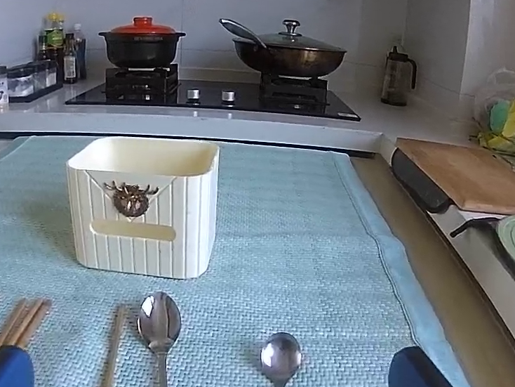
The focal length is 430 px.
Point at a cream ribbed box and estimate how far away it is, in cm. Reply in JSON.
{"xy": [139, 198], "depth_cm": 44.2}
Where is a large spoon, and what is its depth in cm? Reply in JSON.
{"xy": [159, 318], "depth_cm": 39.6}
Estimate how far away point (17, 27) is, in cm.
115.1
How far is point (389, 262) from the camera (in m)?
0.529
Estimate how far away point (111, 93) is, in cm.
114.1
